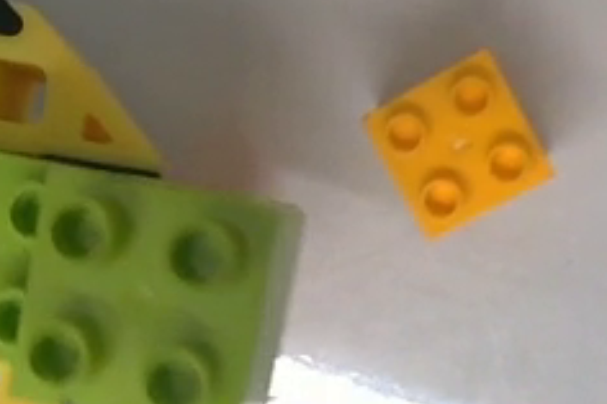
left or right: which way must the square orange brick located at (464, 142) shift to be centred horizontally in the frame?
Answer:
left
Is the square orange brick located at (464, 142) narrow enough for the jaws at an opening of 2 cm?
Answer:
no
